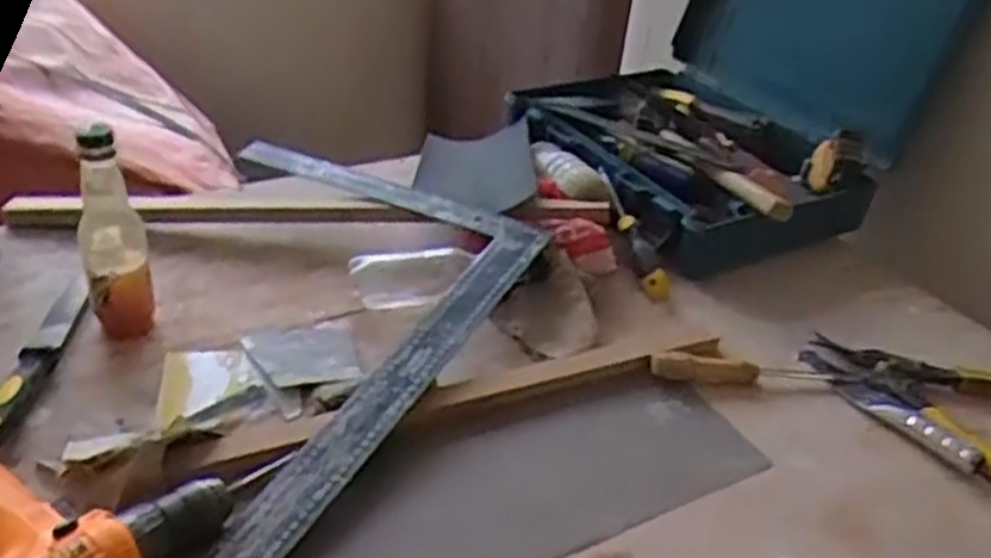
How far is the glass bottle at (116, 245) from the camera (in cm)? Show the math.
Edge pixels: (89, 124), (131, 337)
Real size ≈ 19.4 cm
Size in the image = sqrt((131 - 89)^2 + (337 - 124)^2) = 217 px
Focal length ≈ 890 px
Depth = focal length * real size / size in the image = 890 * 19.4 / 217 = 79.6 cm
